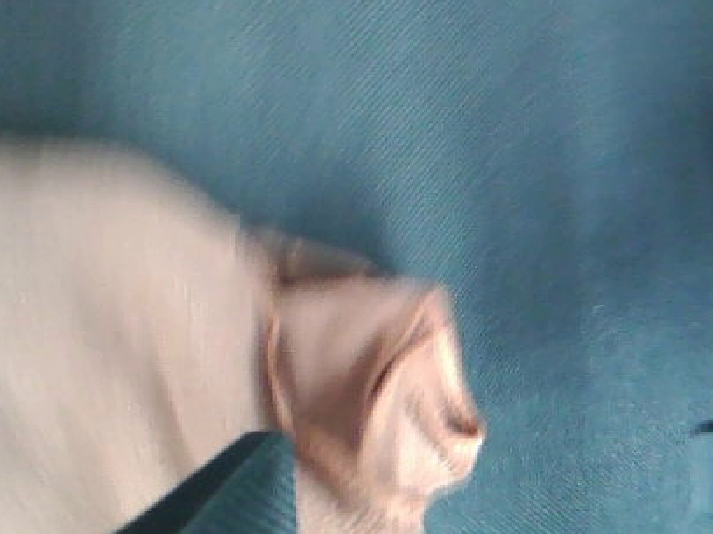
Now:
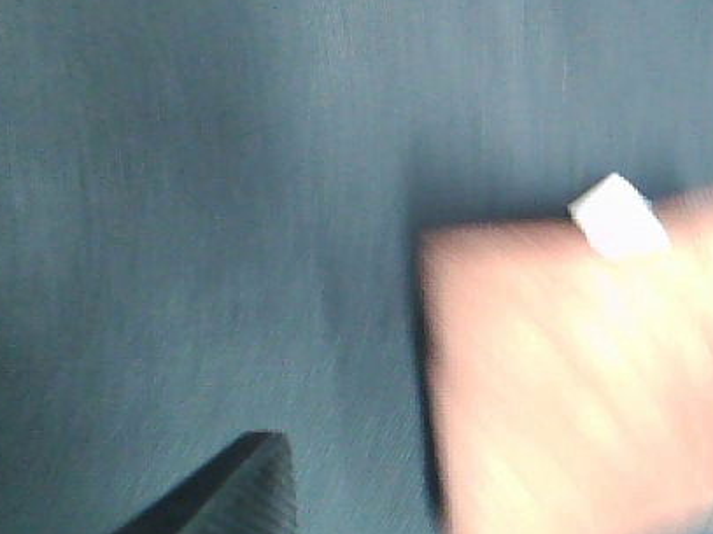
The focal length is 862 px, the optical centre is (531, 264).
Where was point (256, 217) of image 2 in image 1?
out of view
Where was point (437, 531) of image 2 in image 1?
out of view
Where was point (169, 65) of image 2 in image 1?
out of view
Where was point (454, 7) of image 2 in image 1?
out of view
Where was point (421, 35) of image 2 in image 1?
out of view
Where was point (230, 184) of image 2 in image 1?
out of view
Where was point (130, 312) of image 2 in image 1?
out of view
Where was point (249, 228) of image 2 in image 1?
out of view
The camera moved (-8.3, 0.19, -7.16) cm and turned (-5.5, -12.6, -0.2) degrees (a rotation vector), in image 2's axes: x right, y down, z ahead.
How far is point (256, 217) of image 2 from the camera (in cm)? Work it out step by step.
In image 1: out of view, so can't triangulate
Depth by eye ≈ 27.0 cm
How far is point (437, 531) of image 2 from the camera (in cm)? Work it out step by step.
In image 1: out of view, so can't triangulate
Depth by eye ≈ 29.7 cm
